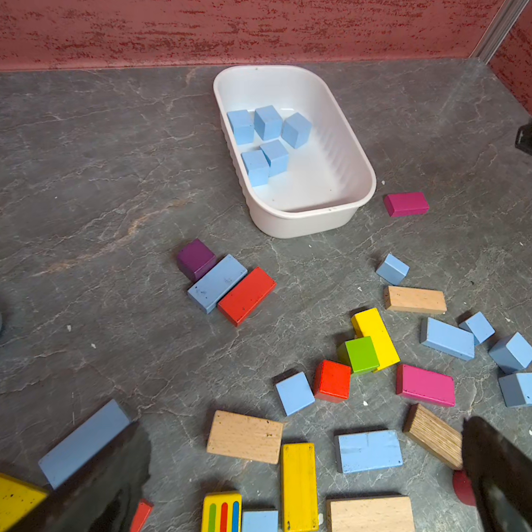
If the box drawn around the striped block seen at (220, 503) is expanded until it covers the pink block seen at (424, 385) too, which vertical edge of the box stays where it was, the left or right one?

left

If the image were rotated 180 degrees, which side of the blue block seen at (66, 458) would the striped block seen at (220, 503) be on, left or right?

left

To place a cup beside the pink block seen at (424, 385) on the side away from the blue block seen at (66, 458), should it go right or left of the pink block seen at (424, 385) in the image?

right

